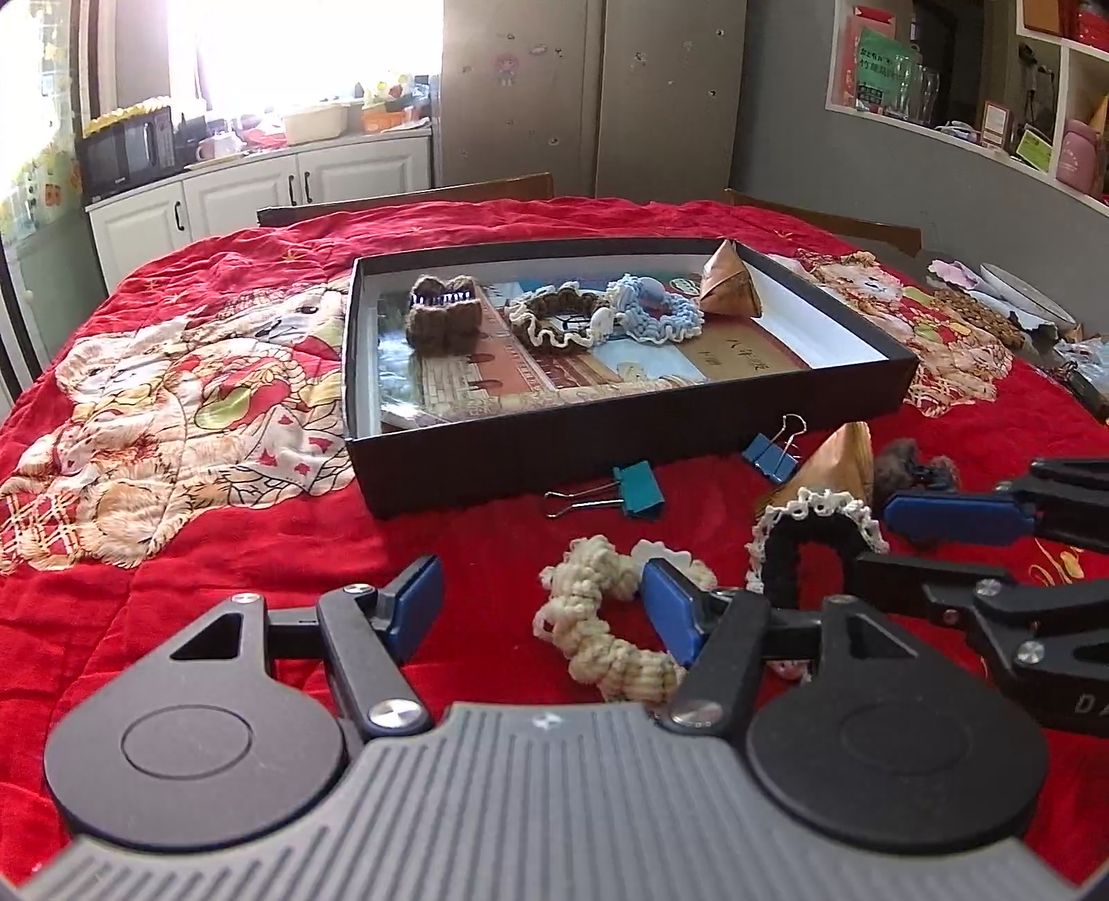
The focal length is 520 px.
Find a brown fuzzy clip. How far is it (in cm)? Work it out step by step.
Location: (437, 326)
Edge pixels: (408, 314), (482, 315)
Span in pixels = sqrt((482 - 408)^2 + (315 - 314)^2) = 74 px
Actual span: about 4.2 cm
Depth = focal length * actual span / span in pixels = 520 * 4.2 / 74 = 29.5 cm
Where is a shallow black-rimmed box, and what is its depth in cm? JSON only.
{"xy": [860, 373], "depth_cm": 24.3}
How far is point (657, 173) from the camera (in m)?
1.389
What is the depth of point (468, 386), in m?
0.268
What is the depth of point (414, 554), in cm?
18.8
